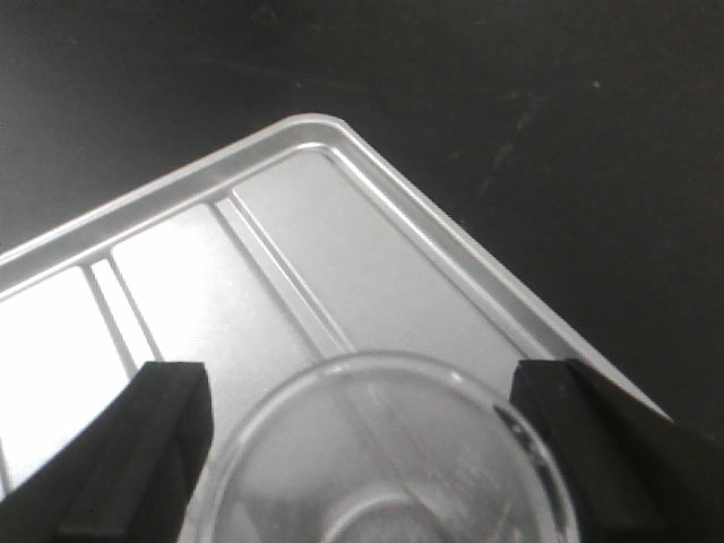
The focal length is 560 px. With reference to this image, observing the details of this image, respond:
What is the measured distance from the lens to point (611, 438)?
0.087 m

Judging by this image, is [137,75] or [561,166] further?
[137,75]

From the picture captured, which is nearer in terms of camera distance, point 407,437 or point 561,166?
point 407,437

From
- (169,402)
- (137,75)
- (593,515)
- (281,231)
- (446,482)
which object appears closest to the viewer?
(593,515)

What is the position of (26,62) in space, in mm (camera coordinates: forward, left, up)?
(259, 153, 88)

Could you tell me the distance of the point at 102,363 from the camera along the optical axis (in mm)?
155

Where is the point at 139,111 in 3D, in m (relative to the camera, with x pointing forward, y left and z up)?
(0.229, 0.090, 0.058)

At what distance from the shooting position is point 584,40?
0.233 metres

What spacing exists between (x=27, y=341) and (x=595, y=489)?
0.153 m

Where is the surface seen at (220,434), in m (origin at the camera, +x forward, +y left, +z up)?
(0.139, 0.035, -0.044)

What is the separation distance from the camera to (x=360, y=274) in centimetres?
16.4

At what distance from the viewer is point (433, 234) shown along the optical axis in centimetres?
16.9

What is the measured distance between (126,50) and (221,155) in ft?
0.354

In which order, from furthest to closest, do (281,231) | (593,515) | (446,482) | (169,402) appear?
(281,231), (446,482), (169,402), (593,515)

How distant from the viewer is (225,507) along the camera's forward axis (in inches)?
5.57

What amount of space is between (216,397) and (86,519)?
0.074 meters

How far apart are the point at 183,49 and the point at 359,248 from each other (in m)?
0.148

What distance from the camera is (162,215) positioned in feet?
0.615

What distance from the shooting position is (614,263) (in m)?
0.162

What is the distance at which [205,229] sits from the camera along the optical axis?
0.182m

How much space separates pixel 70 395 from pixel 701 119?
0.709 ft

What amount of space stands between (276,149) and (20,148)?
0.342ft
